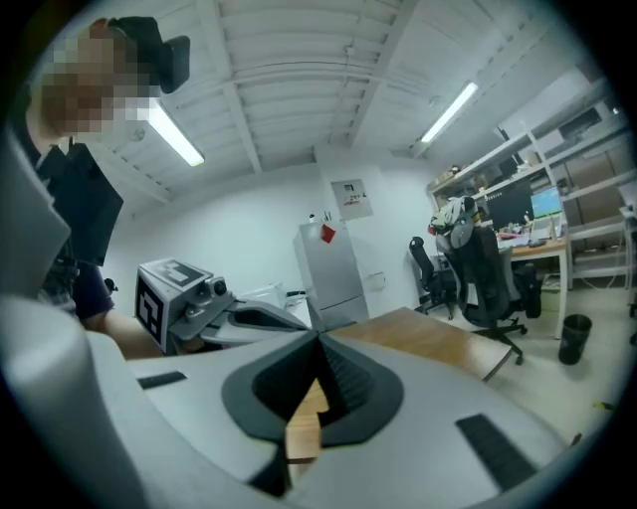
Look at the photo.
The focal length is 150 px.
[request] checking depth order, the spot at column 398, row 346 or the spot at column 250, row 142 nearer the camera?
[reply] the spot at column 398, row 346
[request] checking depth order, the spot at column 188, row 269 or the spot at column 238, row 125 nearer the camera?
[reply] the spot at column 188, row 269
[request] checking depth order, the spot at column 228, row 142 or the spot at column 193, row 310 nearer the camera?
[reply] the spot at column 193, row 310
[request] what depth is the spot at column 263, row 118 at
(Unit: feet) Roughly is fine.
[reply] approx. 5 feet
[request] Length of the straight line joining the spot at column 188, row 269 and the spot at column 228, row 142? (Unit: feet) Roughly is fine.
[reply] approx. 8 feet
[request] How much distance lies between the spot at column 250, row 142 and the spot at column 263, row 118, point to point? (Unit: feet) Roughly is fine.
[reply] approx. 1 foot
